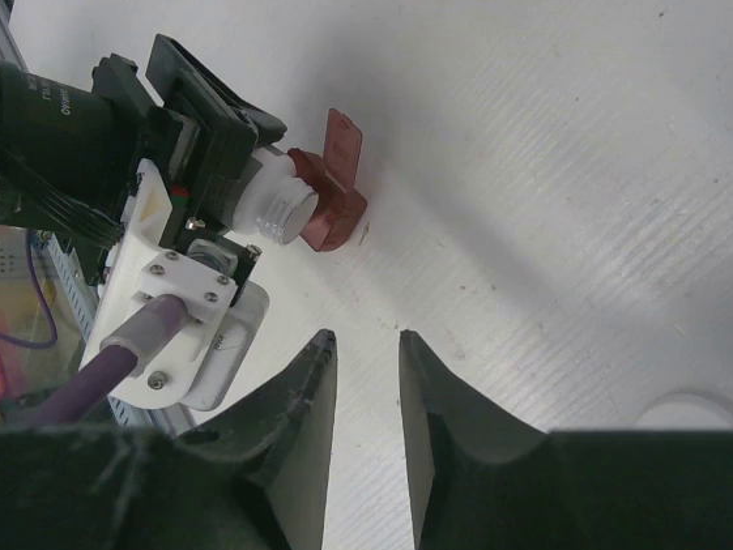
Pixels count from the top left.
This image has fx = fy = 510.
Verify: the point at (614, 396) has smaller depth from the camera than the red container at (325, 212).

yes

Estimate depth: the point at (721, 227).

Close to 18.9 centimeters.

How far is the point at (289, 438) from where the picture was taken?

7.3 centimeters, roughly.

